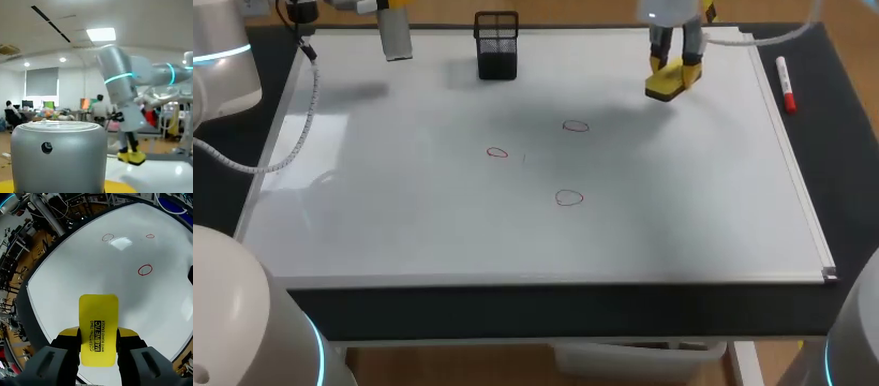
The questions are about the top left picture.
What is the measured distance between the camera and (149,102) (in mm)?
1736

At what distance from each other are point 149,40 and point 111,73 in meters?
3.603

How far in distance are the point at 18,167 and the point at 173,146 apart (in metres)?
4.059

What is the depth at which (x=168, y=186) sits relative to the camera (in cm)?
42.7

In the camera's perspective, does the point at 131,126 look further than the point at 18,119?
No

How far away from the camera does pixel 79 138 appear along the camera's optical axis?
0.212 feet

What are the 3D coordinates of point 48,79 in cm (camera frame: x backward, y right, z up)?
(-518.5, -168.9, 64.9)

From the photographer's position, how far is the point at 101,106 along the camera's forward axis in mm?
4223

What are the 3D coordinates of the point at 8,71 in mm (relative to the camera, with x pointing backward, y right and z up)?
(-4958, -3274, 1061)

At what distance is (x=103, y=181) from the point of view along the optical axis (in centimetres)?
7.3

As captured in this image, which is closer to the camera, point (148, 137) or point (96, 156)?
point (96, 156)

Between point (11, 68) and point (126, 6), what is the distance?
470.8 cm

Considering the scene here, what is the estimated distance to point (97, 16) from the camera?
8.444ft

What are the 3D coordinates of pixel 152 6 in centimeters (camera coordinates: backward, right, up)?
(-212.1, 103.0, 153.3)

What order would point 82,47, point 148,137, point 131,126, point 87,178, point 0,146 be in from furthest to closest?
1. point 82,47
2. point 0,146
3. point 148,137
4. point 131,126
5. point 87,178

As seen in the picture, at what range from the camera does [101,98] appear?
4.293 metres

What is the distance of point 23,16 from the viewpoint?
2215 mm

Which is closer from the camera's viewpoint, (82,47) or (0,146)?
(0,146)

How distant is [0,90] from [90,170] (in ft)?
18.610

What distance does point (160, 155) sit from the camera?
2.547 ft

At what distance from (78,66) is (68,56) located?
565mm

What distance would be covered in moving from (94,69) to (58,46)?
4.842 feet

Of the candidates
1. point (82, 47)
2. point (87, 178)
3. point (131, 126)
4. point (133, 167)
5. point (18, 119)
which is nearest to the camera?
point (87, 178)
